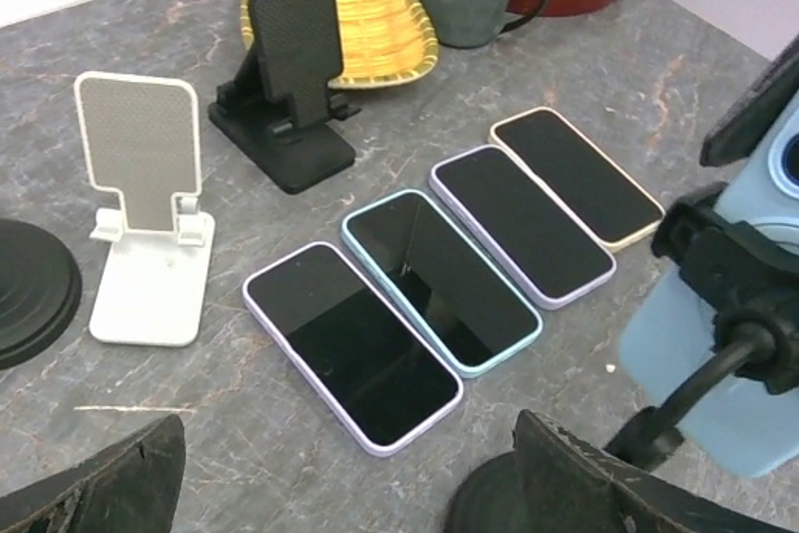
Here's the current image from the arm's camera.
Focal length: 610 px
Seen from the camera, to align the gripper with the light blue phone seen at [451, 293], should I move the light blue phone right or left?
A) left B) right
A) left
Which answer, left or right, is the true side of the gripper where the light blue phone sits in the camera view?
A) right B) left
A) right
